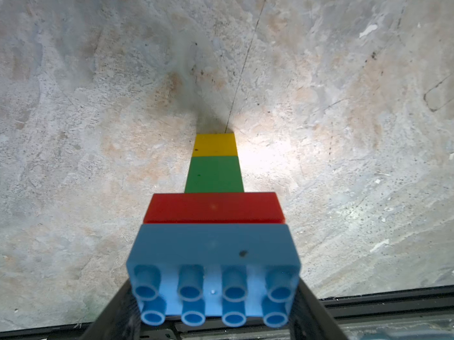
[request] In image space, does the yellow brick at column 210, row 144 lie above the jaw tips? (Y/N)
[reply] Y
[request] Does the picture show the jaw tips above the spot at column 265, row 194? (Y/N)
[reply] N
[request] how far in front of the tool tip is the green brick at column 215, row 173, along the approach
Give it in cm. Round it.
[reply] roughly 5 centimetres
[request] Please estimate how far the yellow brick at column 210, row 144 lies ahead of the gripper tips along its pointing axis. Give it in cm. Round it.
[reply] roughly 9 centimetres
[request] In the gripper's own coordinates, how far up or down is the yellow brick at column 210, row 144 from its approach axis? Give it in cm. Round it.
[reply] 3 centimetres up
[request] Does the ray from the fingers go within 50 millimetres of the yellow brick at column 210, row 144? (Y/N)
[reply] Y
